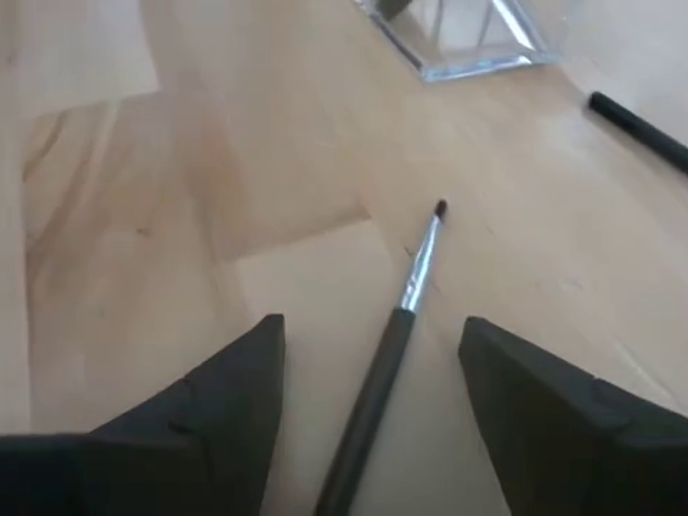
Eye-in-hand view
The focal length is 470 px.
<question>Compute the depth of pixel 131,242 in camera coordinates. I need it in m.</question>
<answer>Approximately 0.127 m.</answer>
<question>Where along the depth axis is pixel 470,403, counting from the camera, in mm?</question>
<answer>Looks like 108 mm.</answer>
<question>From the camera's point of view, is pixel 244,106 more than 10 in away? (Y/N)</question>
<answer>N</answer>
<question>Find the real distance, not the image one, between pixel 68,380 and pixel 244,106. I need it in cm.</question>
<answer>It comes to 10.0 cm.</answer>
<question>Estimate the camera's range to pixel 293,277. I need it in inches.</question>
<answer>Depth: 4.9 in.</answer>
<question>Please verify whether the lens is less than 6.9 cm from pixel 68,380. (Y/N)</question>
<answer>N</answer>
